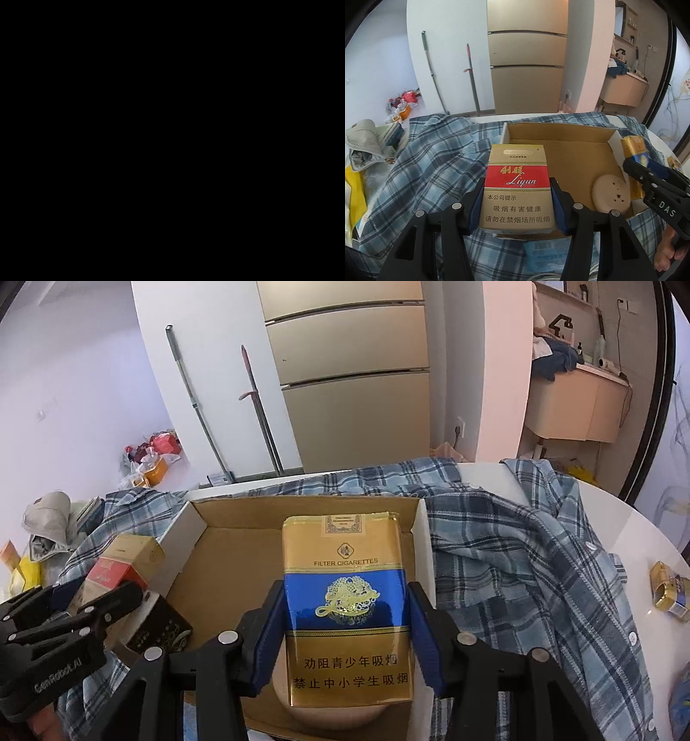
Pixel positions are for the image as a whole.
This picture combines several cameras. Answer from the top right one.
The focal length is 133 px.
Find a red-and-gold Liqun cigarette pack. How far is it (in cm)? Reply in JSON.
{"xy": [518, 184], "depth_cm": 10.4}
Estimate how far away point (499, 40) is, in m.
0.622
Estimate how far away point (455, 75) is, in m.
1.159
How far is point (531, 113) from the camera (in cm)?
106.5
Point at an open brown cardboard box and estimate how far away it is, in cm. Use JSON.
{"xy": [560, 138], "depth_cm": 25.1}
